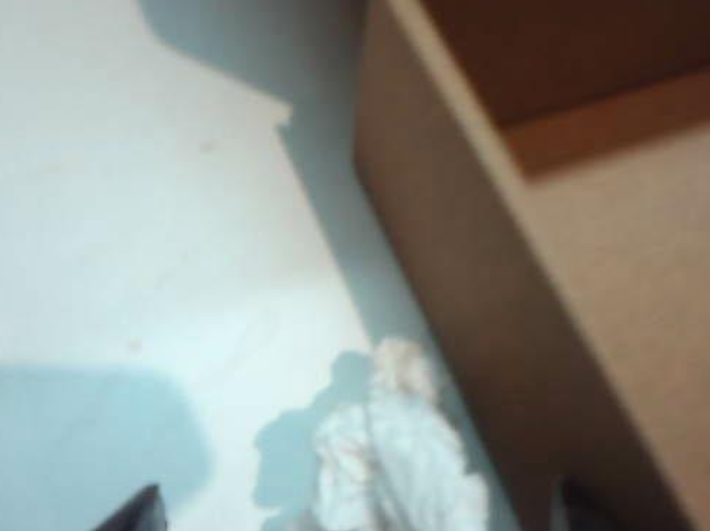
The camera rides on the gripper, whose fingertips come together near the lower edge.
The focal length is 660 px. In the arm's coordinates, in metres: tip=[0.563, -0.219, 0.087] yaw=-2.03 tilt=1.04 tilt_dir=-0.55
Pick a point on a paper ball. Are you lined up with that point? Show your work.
Paper ball: at (396, 505)
Spot straight below the gripper: (356, 507)
Gap right in the image ≈ 0.004 m
Gap up in the image ≈ 0.000 m
Image right, in the arm's axes = (cos(yaw), sin(yaw)) = (cos(-2.03), sin(-2.03)) = (-0.443, -0.896)
Image up, in the arm's axes = (-sin(yaw), cos(yaw)) = (0.896, -0.443)
Move = gap right * image right + gap up * image up = 0.004 * (-0.443, -0.896) + 0.000 * (0.896, -0.443) = (-0.002, -0.004) m
Target = tip + move = (0.563, -0.219) + (-0.002, -0.004) = (0.561, -0.223) m
Length of the move = sqrt((-0.002)^2 + (-0.004)^2) = 0.004 m
Lined up (within 0.02 m)? 0.004 < 0.02, so yes
